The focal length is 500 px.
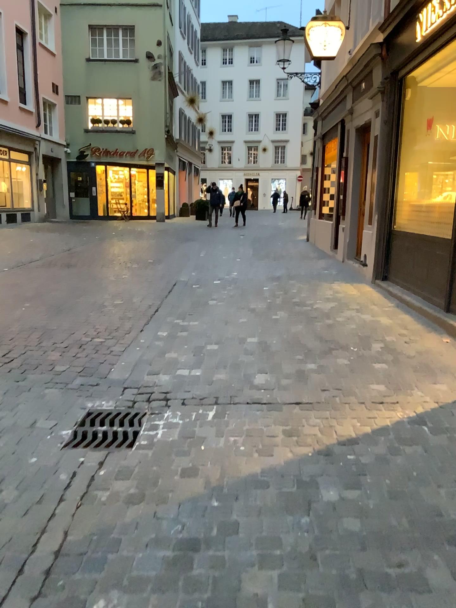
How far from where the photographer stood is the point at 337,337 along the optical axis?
4418 millimetres

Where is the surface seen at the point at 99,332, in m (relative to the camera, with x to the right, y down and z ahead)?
(-1.15, 0.32, 4.55)

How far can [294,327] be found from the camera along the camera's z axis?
472 centimetres

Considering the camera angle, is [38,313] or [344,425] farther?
[38,313]

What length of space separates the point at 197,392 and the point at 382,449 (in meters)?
1.26

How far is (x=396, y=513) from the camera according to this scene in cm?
201

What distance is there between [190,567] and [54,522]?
60 cm

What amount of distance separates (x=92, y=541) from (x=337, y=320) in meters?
3.53

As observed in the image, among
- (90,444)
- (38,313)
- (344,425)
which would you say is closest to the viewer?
(90,444)

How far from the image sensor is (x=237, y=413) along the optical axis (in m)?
2.95

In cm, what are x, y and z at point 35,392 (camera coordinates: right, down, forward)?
(-122, 60, 323)

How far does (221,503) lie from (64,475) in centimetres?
76

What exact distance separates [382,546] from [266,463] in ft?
2.26

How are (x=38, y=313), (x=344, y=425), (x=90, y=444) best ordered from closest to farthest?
1. (x=90, y=444)
2. (x=344, y=425)
3. (x=38, y=313)

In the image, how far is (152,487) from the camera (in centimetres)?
221

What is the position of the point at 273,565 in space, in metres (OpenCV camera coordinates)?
(0.16, 0.92, 1.73)

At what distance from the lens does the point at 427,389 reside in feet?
10.7

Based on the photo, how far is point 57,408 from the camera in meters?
3.02

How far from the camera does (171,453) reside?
2.49 metres

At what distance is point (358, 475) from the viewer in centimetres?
227

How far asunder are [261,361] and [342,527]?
6.51ft
